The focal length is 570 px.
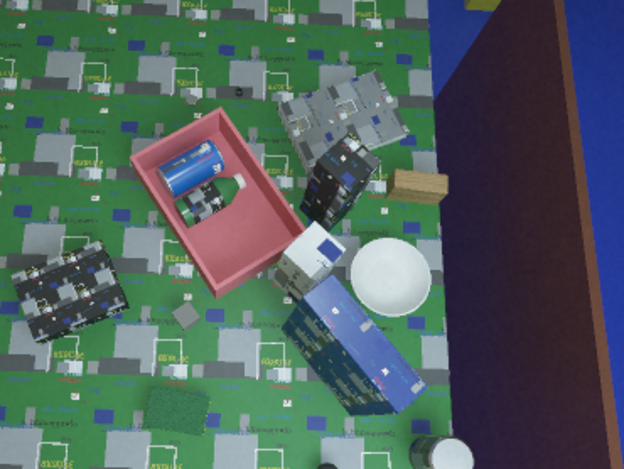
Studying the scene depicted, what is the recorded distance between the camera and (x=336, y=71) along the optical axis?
125.5 cm

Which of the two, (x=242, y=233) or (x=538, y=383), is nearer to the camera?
(x=242, y=233)

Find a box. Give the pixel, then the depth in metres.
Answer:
(69, 292), 0.975 metres

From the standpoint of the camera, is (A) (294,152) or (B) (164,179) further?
(A) (294,152)

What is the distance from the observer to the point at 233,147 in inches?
45.12

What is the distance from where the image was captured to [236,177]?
1093mm

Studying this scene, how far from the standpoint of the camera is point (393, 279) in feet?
3.684

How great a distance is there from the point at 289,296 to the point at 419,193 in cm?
31.8

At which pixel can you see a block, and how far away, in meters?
(417, 186), 1.129 meters

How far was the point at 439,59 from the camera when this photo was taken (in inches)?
84.49

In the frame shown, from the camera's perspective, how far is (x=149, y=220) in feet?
3.571

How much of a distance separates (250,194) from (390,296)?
13.15 inches

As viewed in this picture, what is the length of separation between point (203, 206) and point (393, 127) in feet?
1.399

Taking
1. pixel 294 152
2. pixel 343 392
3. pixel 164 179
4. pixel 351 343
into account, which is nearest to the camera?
pixel 351 343

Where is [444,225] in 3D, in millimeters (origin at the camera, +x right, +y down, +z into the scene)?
(384, -24, 1751)

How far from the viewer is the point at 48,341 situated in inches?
38.44

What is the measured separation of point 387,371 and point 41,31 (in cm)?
99.3

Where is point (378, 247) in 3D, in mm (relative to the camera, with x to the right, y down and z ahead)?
(125, 25, 1119)

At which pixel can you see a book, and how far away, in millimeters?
(341,113), 1199 millimeters

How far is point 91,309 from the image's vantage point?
97.2 centimetres
